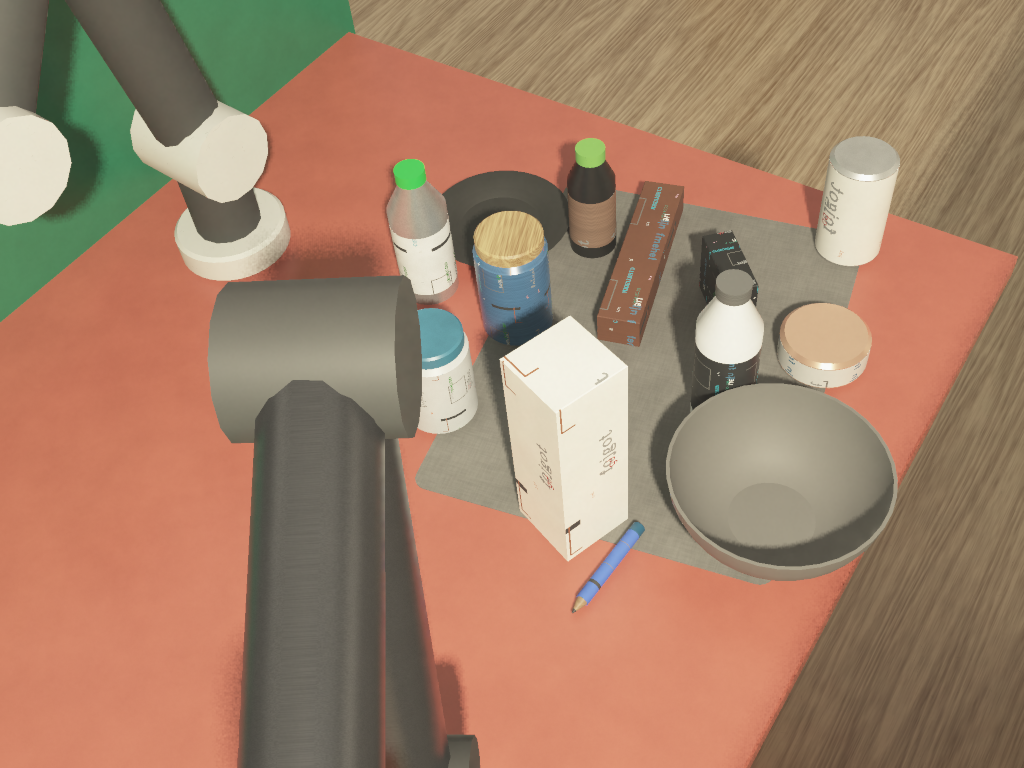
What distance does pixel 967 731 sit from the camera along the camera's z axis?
1.520 meters

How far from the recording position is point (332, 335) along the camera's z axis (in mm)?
475

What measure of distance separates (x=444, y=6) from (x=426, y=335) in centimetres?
193.0

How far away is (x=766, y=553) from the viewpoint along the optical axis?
961 mm

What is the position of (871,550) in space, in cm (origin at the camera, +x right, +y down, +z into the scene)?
(54.1, 25.0, 170.5)

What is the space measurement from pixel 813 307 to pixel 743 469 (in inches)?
7.49

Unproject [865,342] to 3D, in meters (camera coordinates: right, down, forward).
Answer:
(0.331, -0.039, 1.060)

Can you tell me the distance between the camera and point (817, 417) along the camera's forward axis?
0.988 metres

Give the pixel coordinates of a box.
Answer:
(640, 264)

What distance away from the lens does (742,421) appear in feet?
3.294

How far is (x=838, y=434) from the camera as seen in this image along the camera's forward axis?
38.62 inches

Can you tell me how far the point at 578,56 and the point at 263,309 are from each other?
220.7 centimetres

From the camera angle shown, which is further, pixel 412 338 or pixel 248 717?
pixel 412 338

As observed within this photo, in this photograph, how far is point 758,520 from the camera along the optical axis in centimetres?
98.3

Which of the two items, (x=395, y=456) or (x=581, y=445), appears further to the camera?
(x=581, y=445)

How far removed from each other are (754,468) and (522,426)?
0.806ft

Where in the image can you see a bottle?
[591, 201]

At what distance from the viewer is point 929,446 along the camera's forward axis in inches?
71.46

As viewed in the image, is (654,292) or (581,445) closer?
(581,445)
